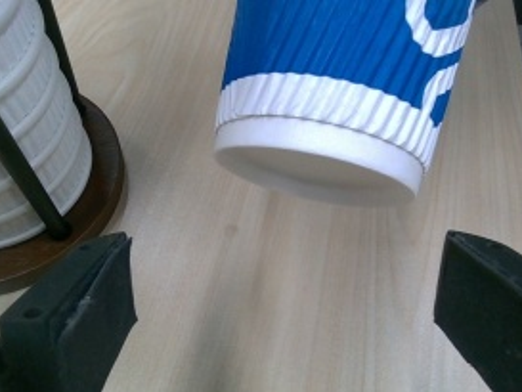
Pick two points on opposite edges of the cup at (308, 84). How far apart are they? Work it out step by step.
Actual size ~ 5.4 cm
Edges: (227, 69), (445, 109)
Apparent size = sqrt((445 - 227)**2 + (109 - 69)**2) = 222 px
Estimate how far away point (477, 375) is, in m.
0.159
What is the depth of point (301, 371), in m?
0.154
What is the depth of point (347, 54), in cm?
8.9
